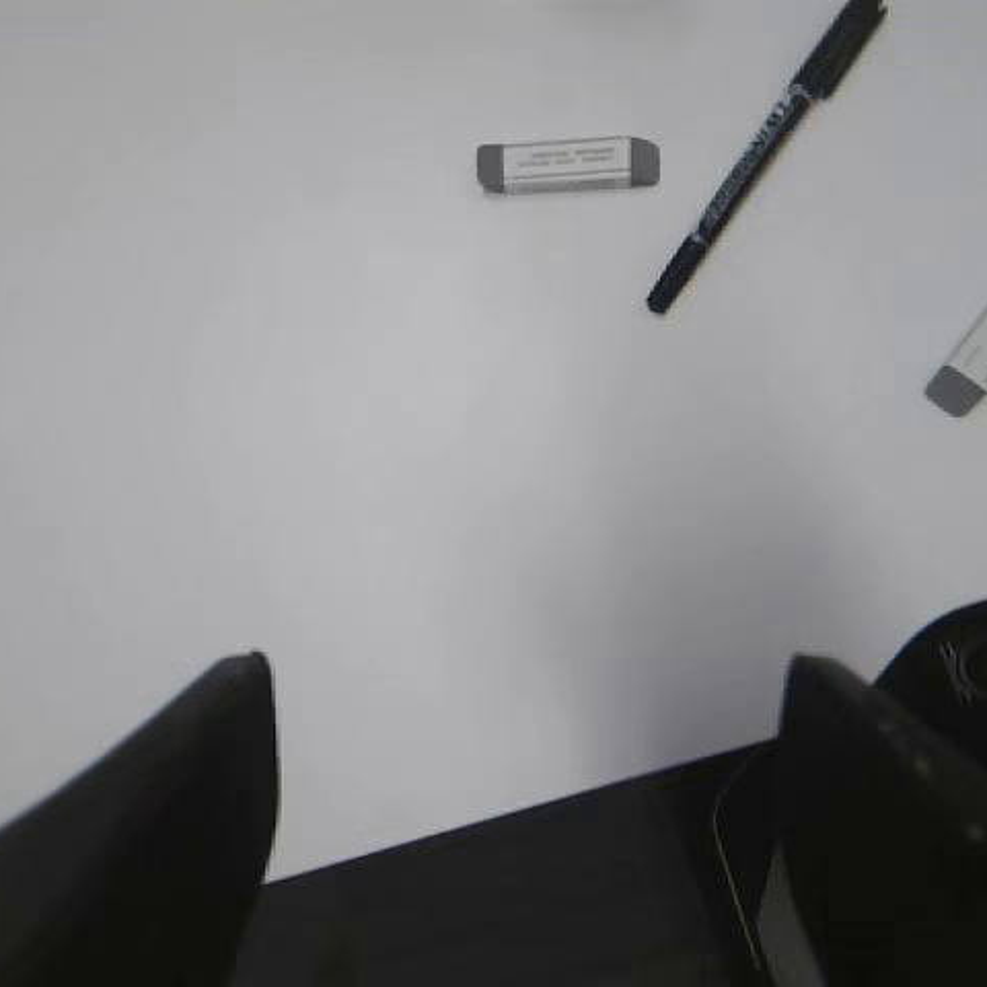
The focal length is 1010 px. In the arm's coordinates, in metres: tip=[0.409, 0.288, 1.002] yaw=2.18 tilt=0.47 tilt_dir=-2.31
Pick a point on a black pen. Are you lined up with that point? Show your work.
Black pen: at (839, 46)
Spot straight below the gripper: (586, 619)
Error right in the image ≈ 0.089 m
Error up in the image ≈ 0.200 m
Image right, in the arm's axes = (cos(yaw), sin(yaw)) = (cos(2.18), sin(2.18)) = (-0.572, 0.820)
Image up, in the arm's axes = (-sin(yaw), cos(yaw)) = (-0.820, -0.572)
Move = error right * image right + error up * image up = 0.089 * (-0.572, 0.820) + 0.200 * (-0.820, -0.572) = (-0.215, -0.041) m
Target = tip + move = (0.409, 0.288) + (-0.215, -0.041) = (0.194, 0.247) m
Distance to move = sqrt((-0.215)^2 + (-0.041)^2) = 0.219 m
Lined up (within 0.02 m)? 0.219 >= 0.02, so no
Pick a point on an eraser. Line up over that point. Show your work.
Eraser: at (597, 163)
Spot straight below the gripper: (586, 619)
Error right in the image ≈ 0.005 m
Error up in the image ≈ 0.161 m
Image right, in the arm's axes = (cos(yaw), sin(yaw)) = (cos(2.18), sin(2.18)) = (-0.572, 0.820)
Image up, in the arm's axes = (-sin(yaw), cos(yaw)) = (-0.820, -0.572)
Move = error right * image right + error up * image up = 0.005 * (-0.572, 0.820) + 0.161 * (-0.820, -0.572) = (-0.135, -0.088) m
Target = tip + move = (0.409, 0.288) + (-0.135, -0.088) = (0.274, 0.200) m
Distance to move = sqrt((-0.135)^2 + (-0.088)^2) = 0.161 m
Lined up to begin with (within 0.02 m)? 0.161 >= 0.02, so no
